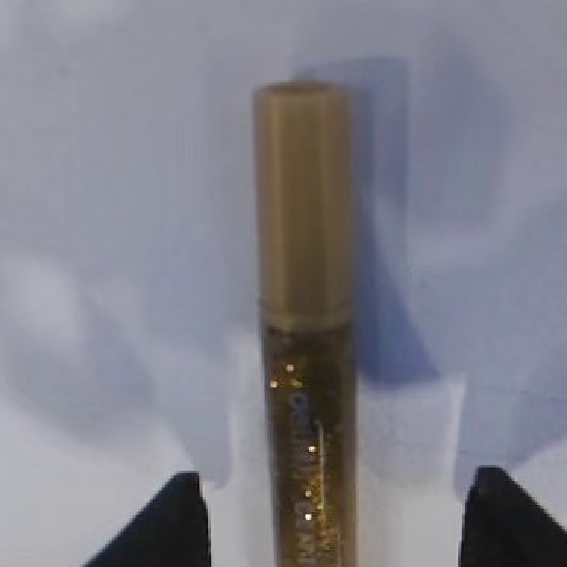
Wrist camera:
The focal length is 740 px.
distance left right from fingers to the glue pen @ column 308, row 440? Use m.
0.004 left

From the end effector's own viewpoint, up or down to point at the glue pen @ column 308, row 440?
up

